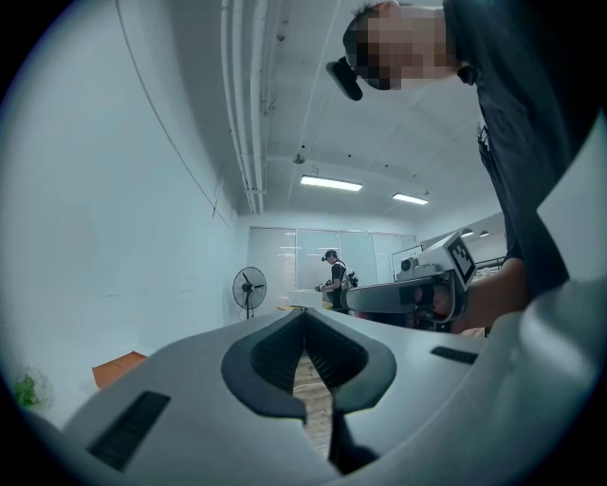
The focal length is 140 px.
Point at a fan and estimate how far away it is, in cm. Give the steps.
Pixel: (249, 285)
Edges: (235, 300), (265, 279)
Apparent span = √((265 − 235)² + (300 − 279)²) = 37 px
Actual span ≈ 68.7 cm
Depth = focal length × actual span / apparent span = 140 × 68.7 / 37 = 259.9 cm
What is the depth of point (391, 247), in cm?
382.3
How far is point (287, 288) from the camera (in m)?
2.962
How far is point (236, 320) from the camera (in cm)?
258.4
